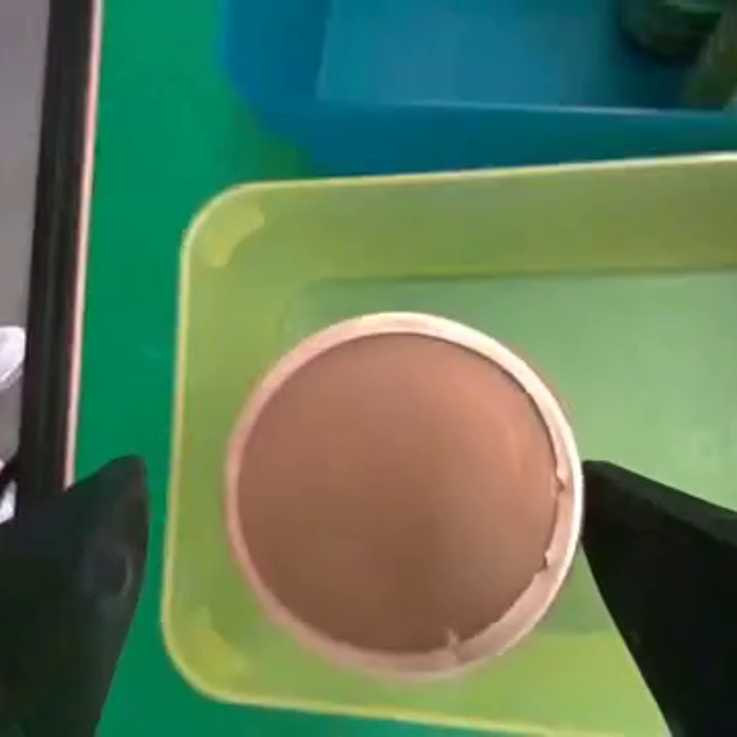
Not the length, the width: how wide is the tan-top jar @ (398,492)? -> roughly 5.1 cm
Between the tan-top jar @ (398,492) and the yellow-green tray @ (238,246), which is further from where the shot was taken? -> the yellow-green tray
